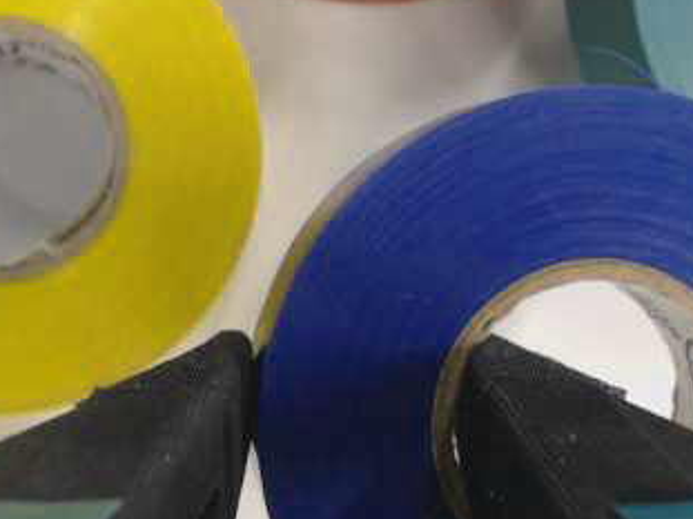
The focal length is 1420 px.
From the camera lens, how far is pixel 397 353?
13.8 centimetres

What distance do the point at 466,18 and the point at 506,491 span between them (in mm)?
128

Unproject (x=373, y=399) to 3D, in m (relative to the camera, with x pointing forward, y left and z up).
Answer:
(0.138, -0.003, -0.014)

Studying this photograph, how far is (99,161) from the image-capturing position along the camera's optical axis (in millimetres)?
216

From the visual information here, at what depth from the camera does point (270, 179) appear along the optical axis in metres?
0.22

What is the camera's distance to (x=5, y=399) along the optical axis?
195 mm

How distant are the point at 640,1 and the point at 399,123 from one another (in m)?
0.04

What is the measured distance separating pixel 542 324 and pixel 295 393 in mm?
89

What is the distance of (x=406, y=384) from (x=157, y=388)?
0.091ft

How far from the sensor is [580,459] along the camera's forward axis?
0.10 meters

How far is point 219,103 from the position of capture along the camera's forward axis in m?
0.20

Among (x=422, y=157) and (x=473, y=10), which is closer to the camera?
(x=422, y=157)

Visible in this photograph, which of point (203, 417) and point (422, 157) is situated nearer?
point (203, 417)

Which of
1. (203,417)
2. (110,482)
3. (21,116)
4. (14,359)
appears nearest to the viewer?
(110,482)

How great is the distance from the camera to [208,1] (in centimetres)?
20.4

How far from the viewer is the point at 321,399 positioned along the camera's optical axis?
0.450 ft

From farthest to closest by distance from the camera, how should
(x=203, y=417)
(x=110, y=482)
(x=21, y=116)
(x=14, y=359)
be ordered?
(x=21, y=116) → (x=14, y=359) → (x=203, y=417) → (x=110, y=482)

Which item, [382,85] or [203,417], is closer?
[203,417]

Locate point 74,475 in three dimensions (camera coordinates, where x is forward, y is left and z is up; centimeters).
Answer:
(9.8, 1.9, -1.5)

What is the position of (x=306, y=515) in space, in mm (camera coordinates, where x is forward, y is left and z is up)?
(137, 4, -25)

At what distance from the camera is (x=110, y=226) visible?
199 millimetres

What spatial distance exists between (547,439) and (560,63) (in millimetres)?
133

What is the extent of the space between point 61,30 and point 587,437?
0.12 m
